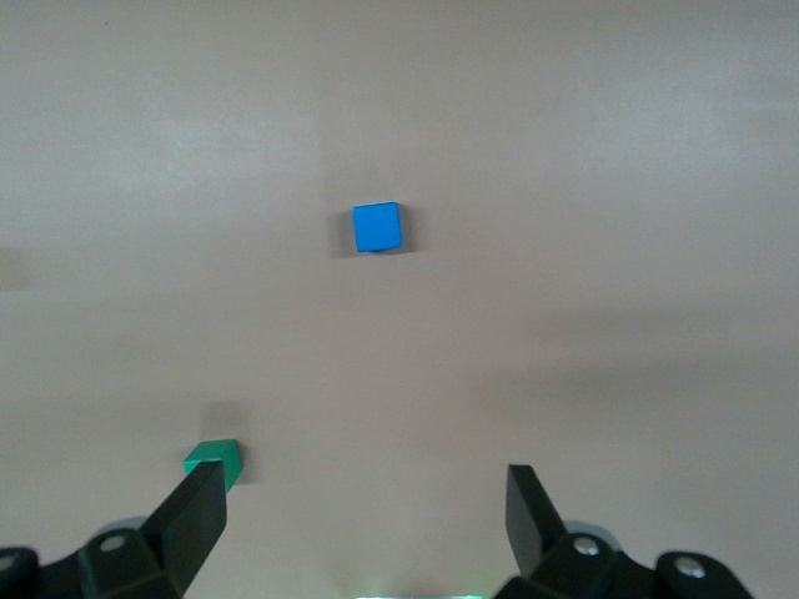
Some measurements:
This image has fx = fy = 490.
### For an arm entering from the left edge of the camera's view, which of the blue block located at (376, 221) or the green cube located at (222, 449) is first in line?
The green cube.

### Looking at a see-through print of this image from behind, is the green cube located at (222, 449) to the left or right of the blue block located at (376, 221)?
Right.

